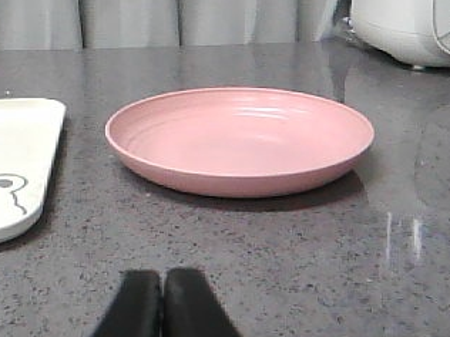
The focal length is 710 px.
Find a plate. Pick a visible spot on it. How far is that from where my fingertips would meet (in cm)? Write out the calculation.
Where the fingertips would meet: pixel (164, 321), depth ~ 12.0 cm
Plate: pixel (241, 142), depth ~ 55.2 cm
Ahead = object depth - fingertip depth = 55.2 - 12.0 = 43.2 cm
Right of the fingertips ~ 6.0 cm
Down from the fingertips ~ -3.2 cm
Straight-line distance = sqrt(ahead**2 + right**2 + down**2) = sqrt(43.2**2 + 6.0**2 + (-3.2)**2) = 43.7 cm
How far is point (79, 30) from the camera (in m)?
0.924
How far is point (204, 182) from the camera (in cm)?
44.7
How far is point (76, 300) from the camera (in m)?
0.363
